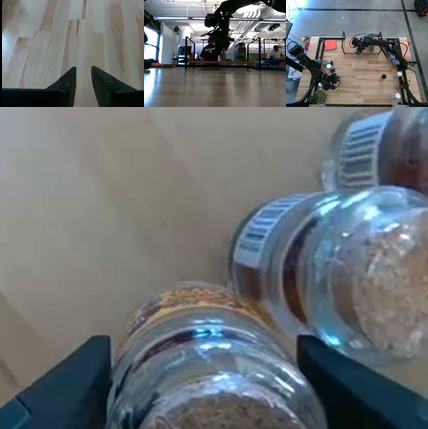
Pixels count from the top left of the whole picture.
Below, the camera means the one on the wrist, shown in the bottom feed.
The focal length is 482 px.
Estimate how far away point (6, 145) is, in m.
0.13
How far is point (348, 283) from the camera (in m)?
0.10
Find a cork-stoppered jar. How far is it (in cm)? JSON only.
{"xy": [217, 407], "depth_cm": 6.9}
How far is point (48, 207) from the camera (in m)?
0.14
